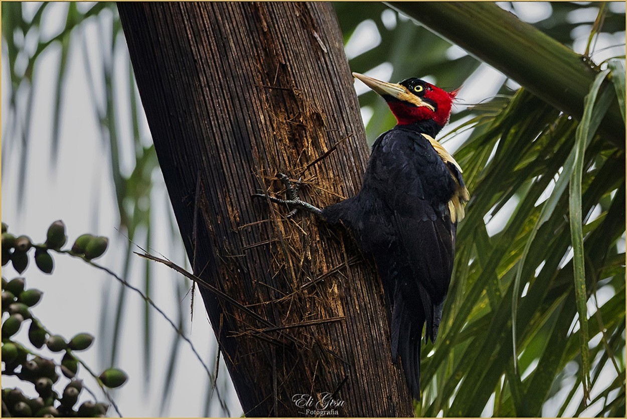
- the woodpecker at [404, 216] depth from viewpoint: 907 millimeters
